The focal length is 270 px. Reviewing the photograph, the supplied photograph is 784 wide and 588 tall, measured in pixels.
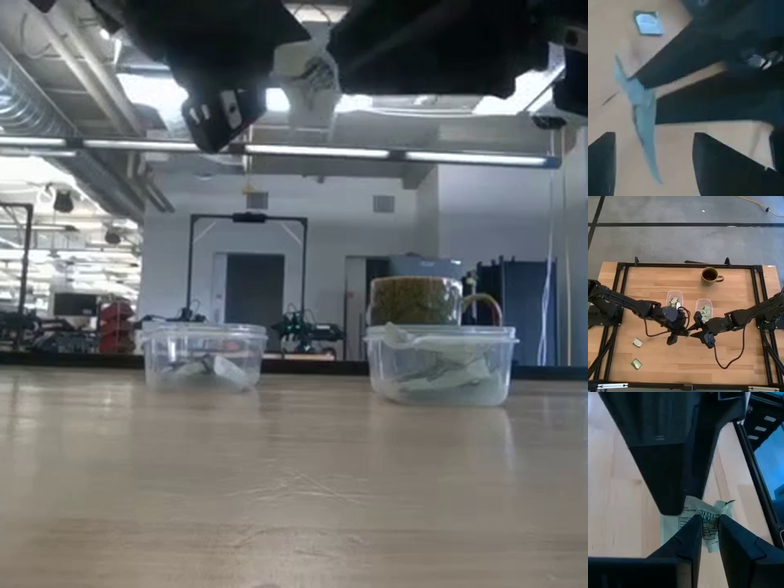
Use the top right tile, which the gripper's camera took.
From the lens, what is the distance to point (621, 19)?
37.0 centimetres

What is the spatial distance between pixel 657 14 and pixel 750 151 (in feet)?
0.926

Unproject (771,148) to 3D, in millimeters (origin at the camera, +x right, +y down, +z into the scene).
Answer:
(56, 34, 197)

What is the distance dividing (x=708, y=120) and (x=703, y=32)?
0.036 metres

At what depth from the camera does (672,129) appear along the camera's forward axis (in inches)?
14.64

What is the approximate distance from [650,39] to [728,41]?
1.015 ft

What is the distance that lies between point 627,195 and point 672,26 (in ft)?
0.957

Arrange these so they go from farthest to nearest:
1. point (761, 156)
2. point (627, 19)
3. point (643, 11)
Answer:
1. point (761, 156)
2. point (643, 11)
3. point (627, 19)

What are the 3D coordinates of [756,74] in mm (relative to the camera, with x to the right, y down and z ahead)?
(33, -11, 141)

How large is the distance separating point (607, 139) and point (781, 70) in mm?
91

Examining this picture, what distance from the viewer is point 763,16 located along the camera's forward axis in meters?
0.109

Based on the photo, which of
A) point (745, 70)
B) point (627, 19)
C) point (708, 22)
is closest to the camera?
point (708, 22)

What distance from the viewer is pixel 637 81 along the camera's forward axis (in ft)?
0.356

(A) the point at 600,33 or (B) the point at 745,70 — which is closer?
(B) the point at 745,70

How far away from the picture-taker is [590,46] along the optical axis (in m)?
0.311

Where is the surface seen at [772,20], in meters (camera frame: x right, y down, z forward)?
(0.031, -0.028, 0.110)

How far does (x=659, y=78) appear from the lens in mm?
108

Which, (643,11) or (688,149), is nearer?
(688,149)

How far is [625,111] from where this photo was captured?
0.318m

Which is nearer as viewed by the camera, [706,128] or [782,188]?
[782,188]

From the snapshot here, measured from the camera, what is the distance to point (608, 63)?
0.324 metres

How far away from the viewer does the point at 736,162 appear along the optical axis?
83 millimetres

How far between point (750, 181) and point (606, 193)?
0.044m
